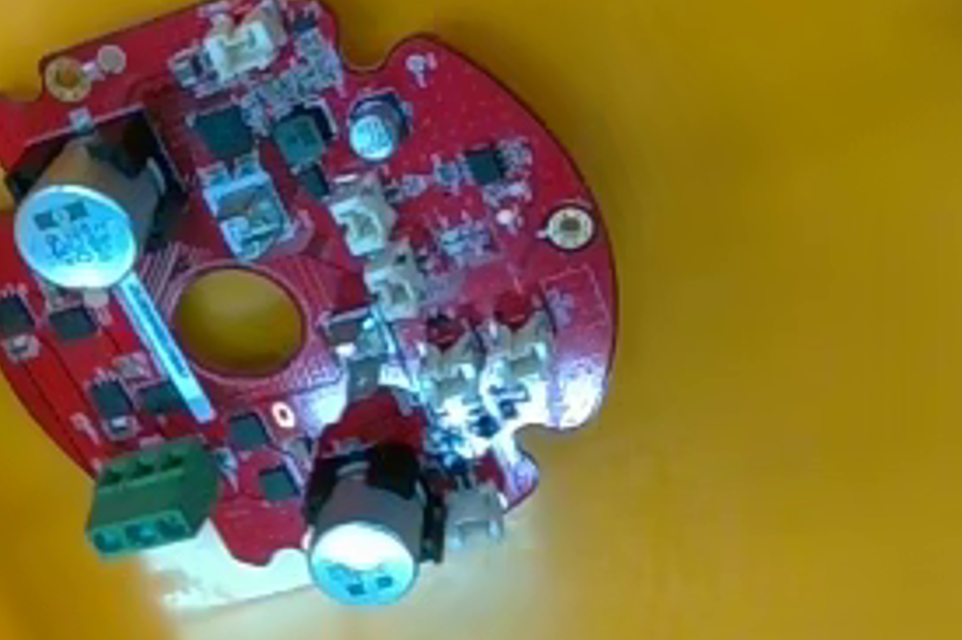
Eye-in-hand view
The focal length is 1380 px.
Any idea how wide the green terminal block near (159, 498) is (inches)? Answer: ~0.7 inches
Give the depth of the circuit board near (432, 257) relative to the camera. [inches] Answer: ~7.5 inches
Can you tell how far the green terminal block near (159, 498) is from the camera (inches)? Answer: ~7.8 inches
